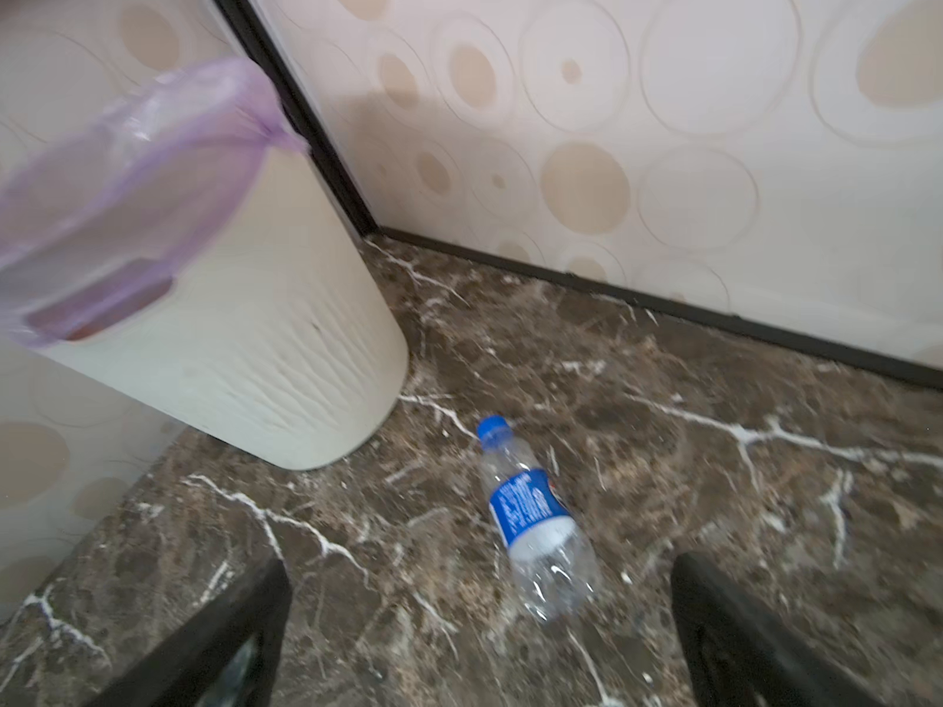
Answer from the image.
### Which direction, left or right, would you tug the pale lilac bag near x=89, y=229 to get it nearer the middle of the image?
Right

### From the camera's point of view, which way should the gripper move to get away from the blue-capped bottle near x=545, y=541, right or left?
Left

